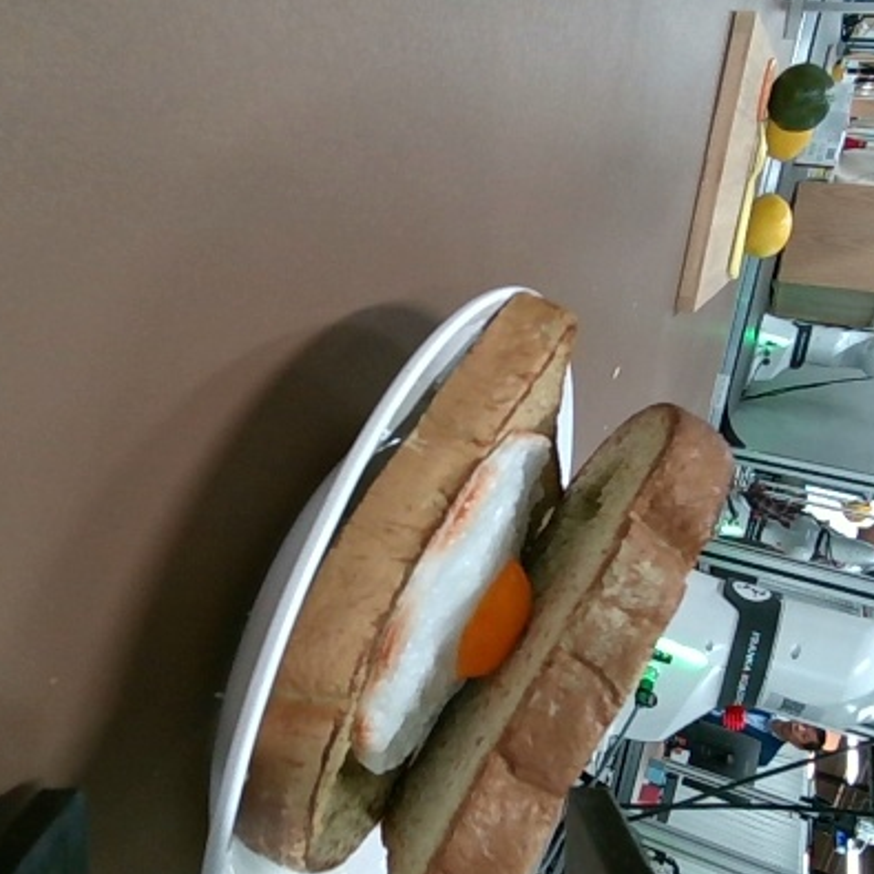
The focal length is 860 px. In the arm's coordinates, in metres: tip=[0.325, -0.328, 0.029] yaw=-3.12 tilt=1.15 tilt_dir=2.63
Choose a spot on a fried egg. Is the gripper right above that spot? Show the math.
Fried egg: at (463, 607)
Where the gripper would land: (263, 781)
Error right in the picture ≈ 0.055 m
Error up in the picture ≈ 0.010 m
Picture right, in the arm's axes = (cos(yaw), sin(yaw)) = (cos(-3.12), sin(-3.12)) = (-1.000, -0.022)
Picture up, in the arm's axes = (-sin(yaw), cos(yaw)) = (0.022, -1.000)
Move = error right · picture right + error up · picture up = 0.055 · (-1.000, -0.022) + 0.010 · (0.022, -1.000) = (-0.055, -0.011) m
Target = tip + move = (0.325, -0.328) + (-0.055, -0.011) = (0.270, -0.339) m
Length of the move = √((-0.055)² + (-0.011)²) = 0.056 m
Lined up (within 0.02 m)? 0.056 ≥ 0.02, so no
